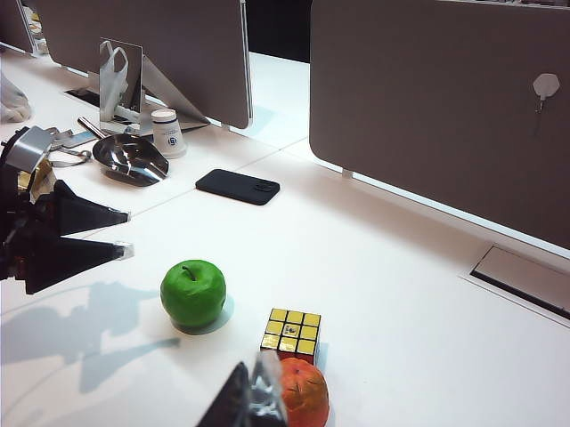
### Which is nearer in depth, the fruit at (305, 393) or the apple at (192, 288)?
It looks like the fruit is nearer.

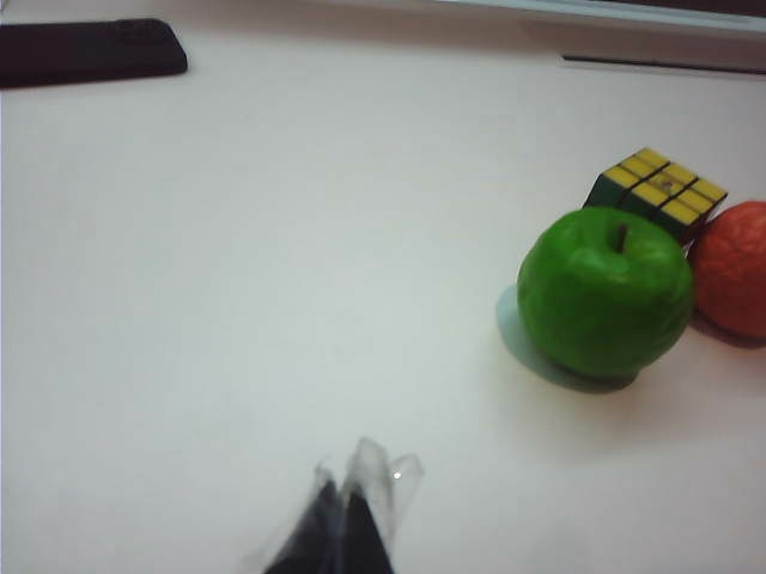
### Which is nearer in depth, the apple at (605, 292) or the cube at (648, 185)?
It looks like the apple is nearer.

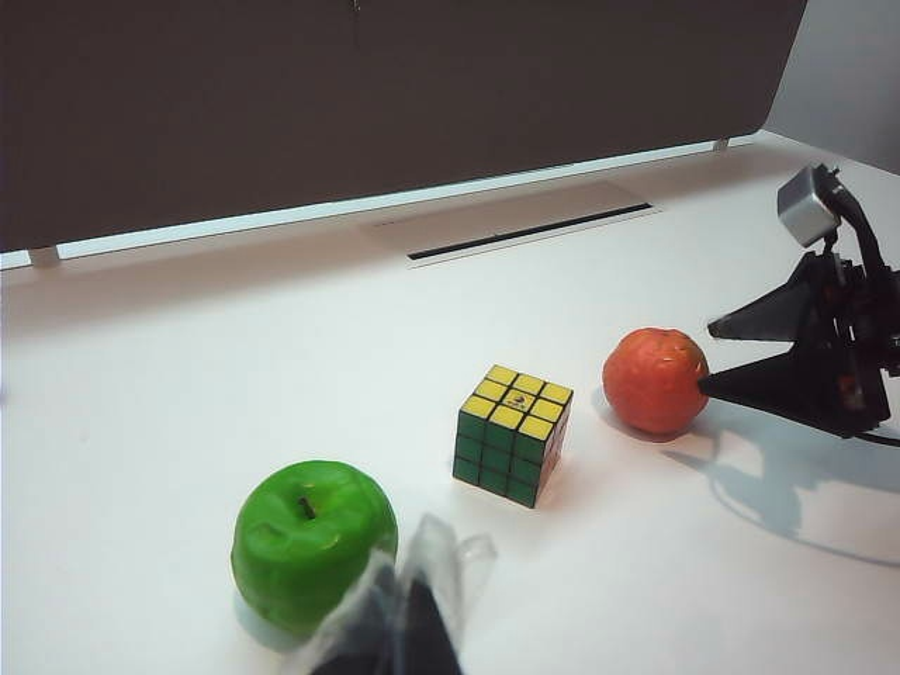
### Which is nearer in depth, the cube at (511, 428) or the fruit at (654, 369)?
It looks like the cube is nearer.

